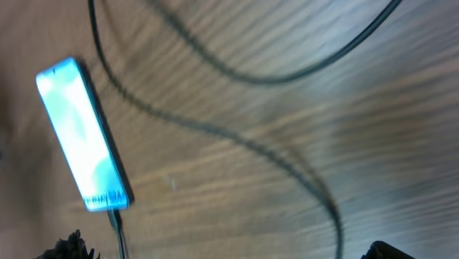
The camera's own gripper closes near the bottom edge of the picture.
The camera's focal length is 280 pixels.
1. Would you need to slide right to line up with the phone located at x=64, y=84?
Nope
2. Compute the depth of the phone in camera coordinates. (Unit: centimetres) No need to be exact.
It's 28 centimetres away.
3. What up/down adjustment of the end effector, in its own frame, centers it on the phone, in centimetres? No need to be exact.
A correction of 2 centimetres up.
